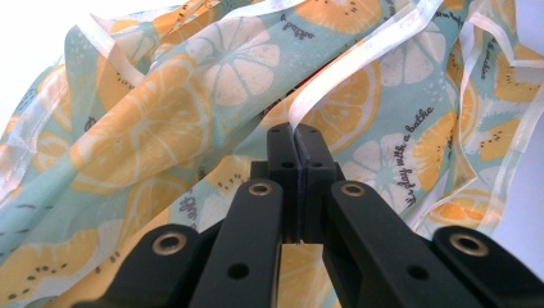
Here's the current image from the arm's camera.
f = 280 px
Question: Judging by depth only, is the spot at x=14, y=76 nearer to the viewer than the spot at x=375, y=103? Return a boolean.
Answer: false

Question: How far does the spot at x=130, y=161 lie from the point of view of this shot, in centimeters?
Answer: It's 9.4 cm away.

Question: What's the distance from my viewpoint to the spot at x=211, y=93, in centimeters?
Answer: Maybe 10.4 cm.

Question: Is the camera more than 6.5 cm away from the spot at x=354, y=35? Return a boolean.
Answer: true

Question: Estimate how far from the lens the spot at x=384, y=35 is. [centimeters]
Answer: It's about 10.5 cm away.

